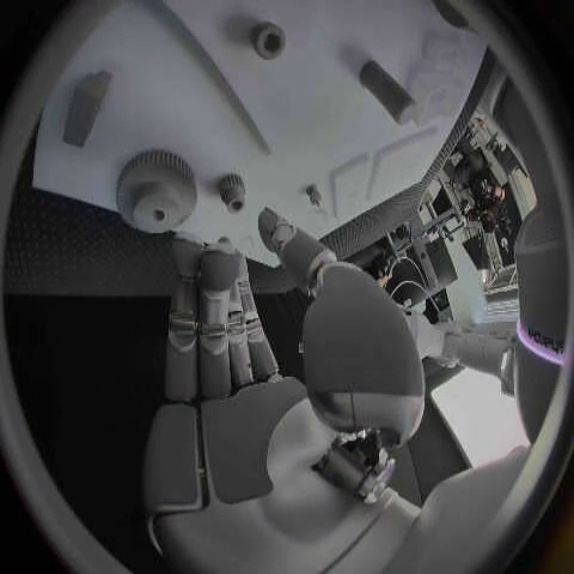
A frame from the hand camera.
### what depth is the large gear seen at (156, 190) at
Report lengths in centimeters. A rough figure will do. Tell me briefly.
The distance between the lens and the large gear seen at (156, 190) is 8 centimeters.

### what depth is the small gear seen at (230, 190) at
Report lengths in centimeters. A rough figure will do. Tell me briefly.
The distance between the lens and the small gear seen at (230, 190) is 12 centimeters.

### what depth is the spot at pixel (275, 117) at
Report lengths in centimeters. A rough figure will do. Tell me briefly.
The distance between the lens and the spot at pixel (275, 117) is 8 centimeters.

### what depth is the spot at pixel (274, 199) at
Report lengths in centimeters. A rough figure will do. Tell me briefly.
The distance between the lens and the spot at pixel (274, 199) is 17 centimeters.

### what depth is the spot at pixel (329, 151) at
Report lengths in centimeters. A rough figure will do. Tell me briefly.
The distance between the lens and the spot at pixel (329, 151) is 13 centimeters.

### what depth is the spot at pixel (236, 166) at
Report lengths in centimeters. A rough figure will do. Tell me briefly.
The distance between the lens and the spot at pixel (236, 166) is 11 centimeters.

